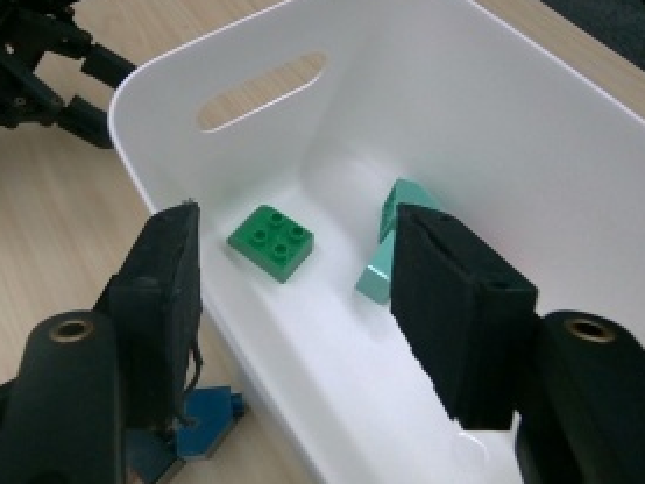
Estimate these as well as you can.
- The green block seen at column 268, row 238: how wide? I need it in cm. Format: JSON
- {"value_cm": 4.2}
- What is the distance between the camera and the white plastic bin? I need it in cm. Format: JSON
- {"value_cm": 28.5}
